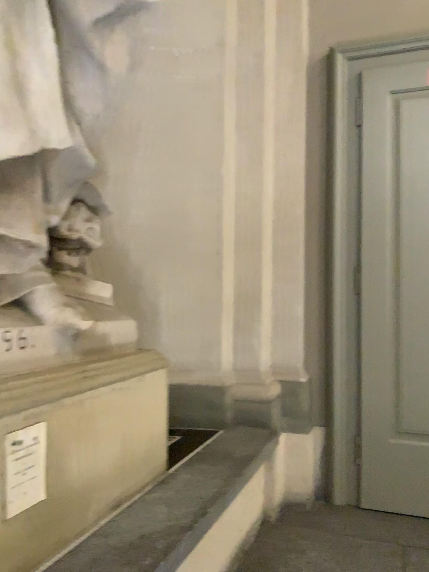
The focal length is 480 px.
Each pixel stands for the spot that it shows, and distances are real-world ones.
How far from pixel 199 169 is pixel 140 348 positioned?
3.46 ft

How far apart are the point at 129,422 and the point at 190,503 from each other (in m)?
0.35

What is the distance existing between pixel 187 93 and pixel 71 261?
4.71 ft

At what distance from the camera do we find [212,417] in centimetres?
266

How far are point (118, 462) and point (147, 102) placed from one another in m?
1.98

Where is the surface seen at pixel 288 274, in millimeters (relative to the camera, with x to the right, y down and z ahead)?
(454, -59, 2986)

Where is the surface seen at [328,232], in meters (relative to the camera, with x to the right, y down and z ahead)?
(0.69, -0.32, 2.94)

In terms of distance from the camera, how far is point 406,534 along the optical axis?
2.45 m

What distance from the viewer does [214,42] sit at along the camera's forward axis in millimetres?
2760

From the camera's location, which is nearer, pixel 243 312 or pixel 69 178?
pixel 69 178

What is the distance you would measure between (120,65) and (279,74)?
1833mm

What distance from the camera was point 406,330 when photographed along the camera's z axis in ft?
8.73

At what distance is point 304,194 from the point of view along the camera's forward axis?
3047mm

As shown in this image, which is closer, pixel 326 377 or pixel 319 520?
pixel 319 520

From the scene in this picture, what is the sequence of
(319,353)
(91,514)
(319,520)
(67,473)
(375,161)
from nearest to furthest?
(67,473) < (91,514) < (319,520) < (375,161) < (319,353)

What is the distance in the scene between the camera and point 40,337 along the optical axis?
1.40 m

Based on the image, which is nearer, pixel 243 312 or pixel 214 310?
pixel 214 310

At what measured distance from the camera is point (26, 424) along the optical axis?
1.24m

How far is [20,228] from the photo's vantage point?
119 cm

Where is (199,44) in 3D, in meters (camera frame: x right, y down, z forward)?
(-0.09, -1.37, 2.74)

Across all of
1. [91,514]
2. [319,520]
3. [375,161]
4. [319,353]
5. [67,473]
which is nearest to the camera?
[67,473]

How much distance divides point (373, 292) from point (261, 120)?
48.4 inches

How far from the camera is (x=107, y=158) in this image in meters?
2.69
